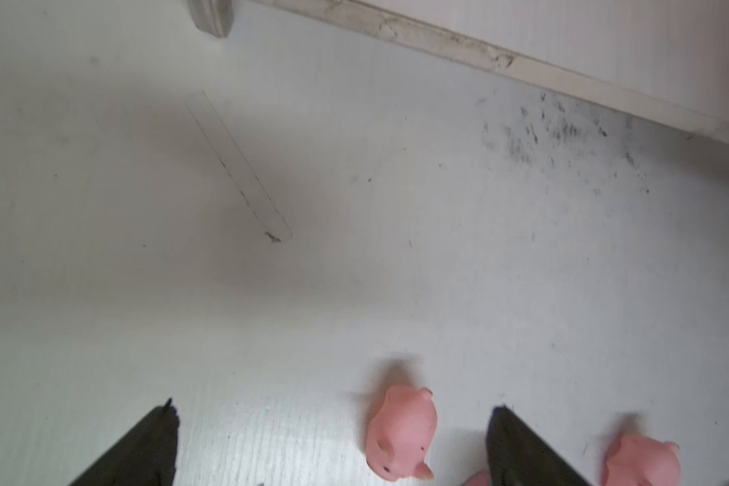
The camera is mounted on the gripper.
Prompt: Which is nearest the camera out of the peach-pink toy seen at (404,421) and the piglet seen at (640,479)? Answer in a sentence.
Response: Of the peach-pink toy seen at (404,421) and the piglet seen at (640,479), the shallower in depth is the peach-pink toy.

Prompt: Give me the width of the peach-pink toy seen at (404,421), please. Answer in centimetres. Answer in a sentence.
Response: The peach-pink toy seen at (404,421) is approximately 3.4 cm in width.

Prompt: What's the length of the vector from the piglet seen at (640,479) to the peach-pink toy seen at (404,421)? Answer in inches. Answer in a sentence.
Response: The straight-line distance between the piglet seen at (640,479) and the peach-pink toy seen at (404,421) is 6.3 in.

